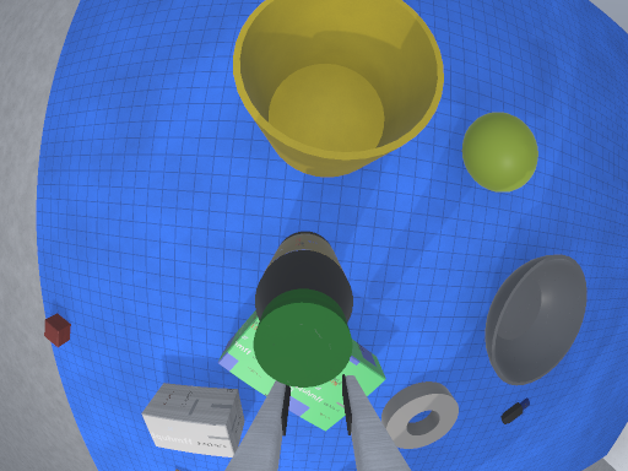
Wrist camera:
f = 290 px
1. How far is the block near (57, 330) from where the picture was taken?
About 191 millimeters
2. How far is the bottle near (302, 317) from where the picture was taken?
About 82 millimeters
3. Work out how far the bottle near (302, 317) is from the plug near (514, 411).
About 314 millimeters
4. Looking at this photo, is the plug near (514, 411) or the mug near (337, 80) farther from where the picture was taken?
The plug
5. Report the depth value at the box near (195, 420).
About 177 millimeters
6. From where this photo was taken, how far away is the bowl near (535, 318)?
About 217 millimeters
